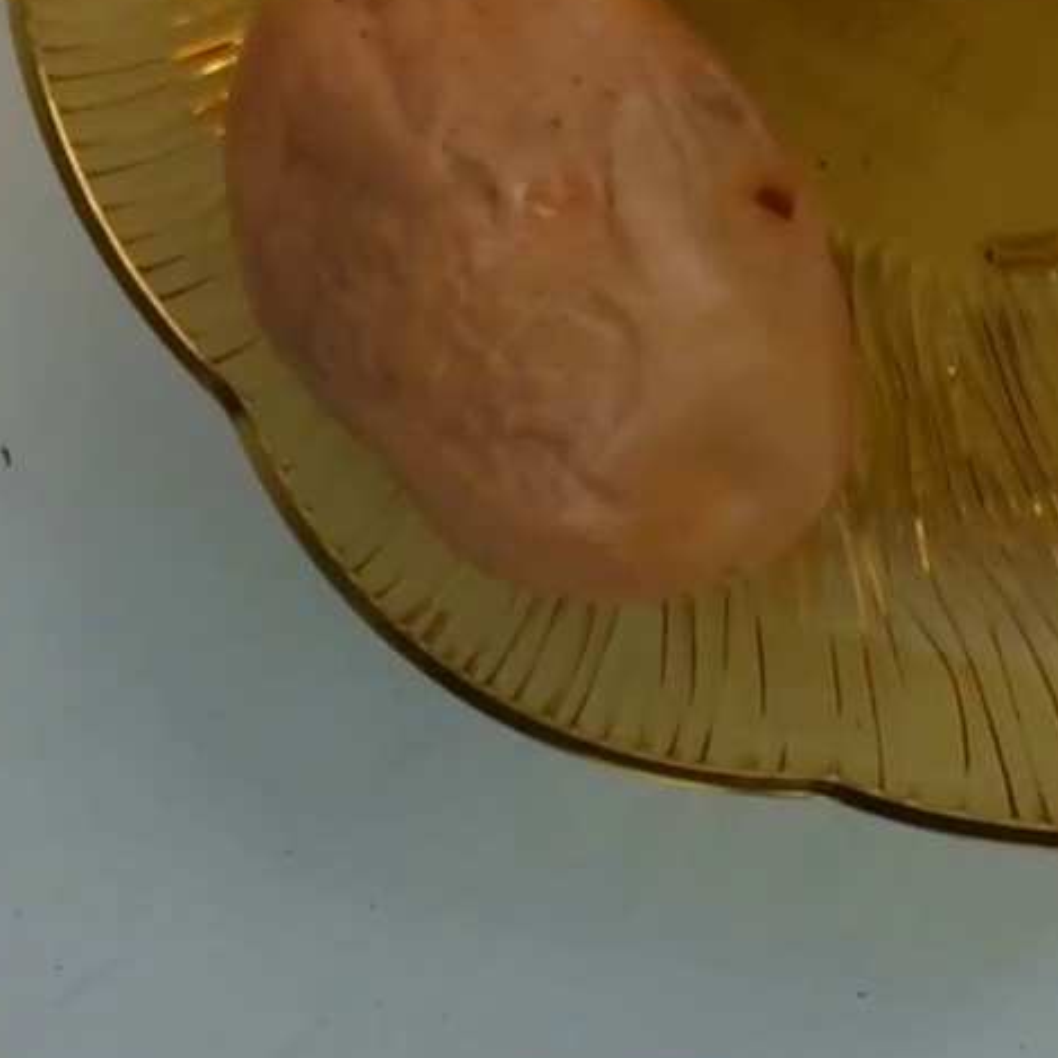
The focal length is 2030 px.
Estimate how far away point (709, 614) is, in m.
0.270
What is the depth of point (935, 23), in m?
0.271
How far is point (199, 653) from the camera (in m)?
0.310
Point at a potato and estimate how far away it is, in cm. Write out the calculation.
Pixel: (524, 217)
Endpoints: (329, 409), (745, 95)
Size in pixels = sqrt((745 - 329)**2 + (409 - 95)**2) = 521 px
Real size ~ 6.0 cm
Depth = focal length * real size / size in pixels = 2030 * 6.0 / 521 = 23.4 cm
